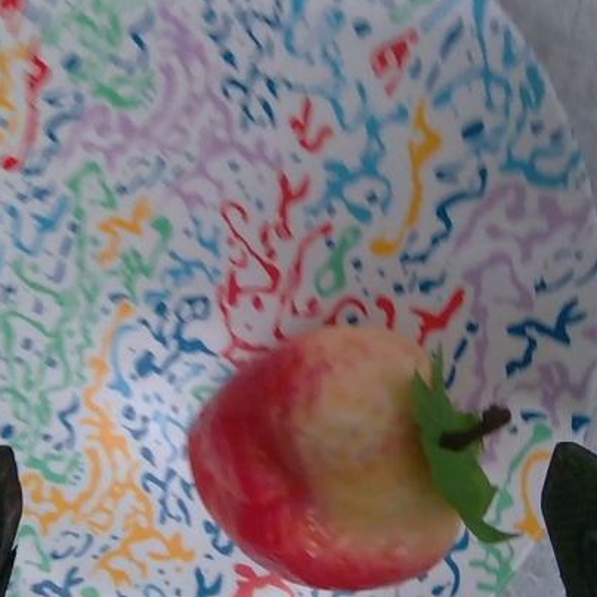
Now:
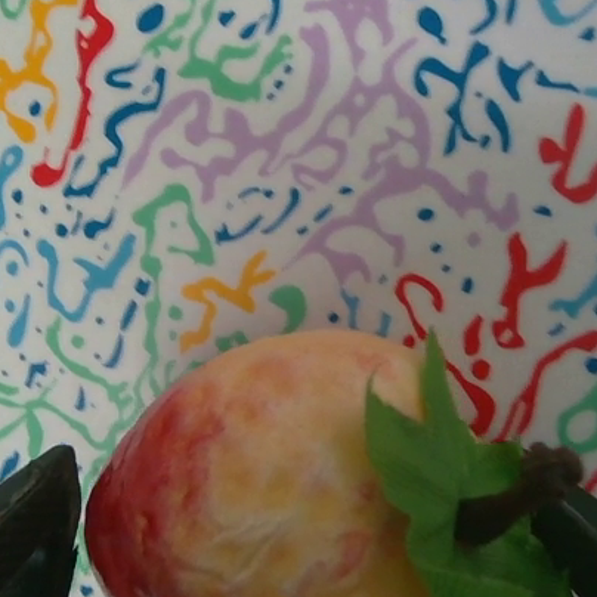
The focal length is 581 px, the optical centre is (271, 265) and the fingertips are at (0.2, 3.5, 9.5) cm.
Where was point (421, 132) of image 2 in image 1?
[228, 119]
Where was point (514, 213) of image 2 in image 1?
[280, 161]
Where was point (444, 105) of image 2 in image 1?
[239, 103]
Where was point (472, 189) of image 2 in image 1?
[257, 150]
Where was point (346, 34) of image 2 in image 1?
[184, 66]
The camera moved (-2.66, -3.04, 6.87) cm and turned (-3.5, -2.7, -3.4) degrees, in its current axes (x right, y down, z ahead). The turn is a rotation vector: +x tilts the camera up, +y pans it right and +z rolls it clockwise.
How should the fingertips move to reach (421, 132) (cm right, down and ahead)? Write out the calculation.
Match in image 1: (228, 119)
Lens distortion: small
Corrected for the turn = (228, 119) rotated by (3.5, 2.7, 3.4) degrees = (265, 79)
Shift in x = 265 - 421 = -156 px
Pixels from centre = 265 - 271 = -6 px
Depth = (focal length * move right - pixels from centre * move ahead) / shift = (581 * (-2.66) - (-6) * 6.87) / (-156) = (-1545.46 - (-41.22)) / (-156) = -1504.24 / (-156) = 9.6 cm
Right of the camera = (x - centre x) * depth / focal length = (421 - 271) * 9.6 / 581 = 2.5 cm
Down from the camera = (y - centre y) * depth / focal length = (132 - 265) * 9.6 / 581 = -2.2 cm
From the fingertips = (right, down, depth) - fingertips = (2.5, -2.2, 9.6) - (0.2, 3.5, 9.5) = (2.3, -5.7, 0.1) cm
Between the fingers? no
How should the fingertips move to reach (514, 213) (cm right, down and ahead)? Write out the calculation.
Match in image 1: (280, 161)
Lens distortion: small
Corrected for the turn = (280, 161) rotated by (3.5, 2.7, 3.4) degrees = (315, 125)
Shift in x = 315 - 514 = -199 px
Pixels from centre = 315 - 271 = 44 px
Depth = (focal length * move right - pixels from centre * move ahead) / shift = (581 * (-2.66) - 44 * 6.87) / (-199) = (-1545.46 - 302.28) / (-199) = -1847.74 / (-199) = 9.3 cm
Right of the camera = (x - centre x) * depth / focal length = (514 - 271) * 9.3 / 581 = 3.9 cm
Down from the camera = (y - centre y) * depth / focal length = (213 - 265) * 9.3 / 581 = -0.8 cm
From the fingertips = (right, down, depth) - fingertips = (3.9, -0.8, 9.3) - (0.2, 3.5, 9.5) = (3.7, -4.3, -0.2) cm
Between the fingers? no
